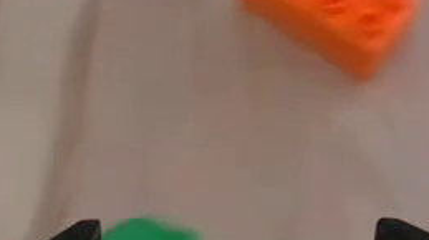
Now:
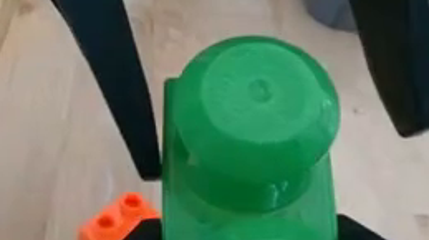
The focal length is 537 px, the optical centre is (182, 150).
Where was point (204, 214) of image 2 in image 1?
moved
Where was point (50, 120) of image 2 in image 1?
out of view
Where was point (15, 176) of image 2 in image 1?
out of view
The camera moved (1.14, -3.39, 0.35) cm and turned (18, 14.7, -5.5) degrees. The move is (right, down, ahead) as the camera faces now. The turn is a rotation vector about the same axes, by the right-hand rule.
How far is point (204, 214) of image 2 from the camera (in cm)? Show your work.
Match in image 1: it moved, so can't triangulate
Depth ~ 8.9 cm
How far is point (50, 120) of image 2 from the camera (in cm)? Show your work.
Match in image 1: out of view, so can't triangulate
Depth ~ 28.4 cm
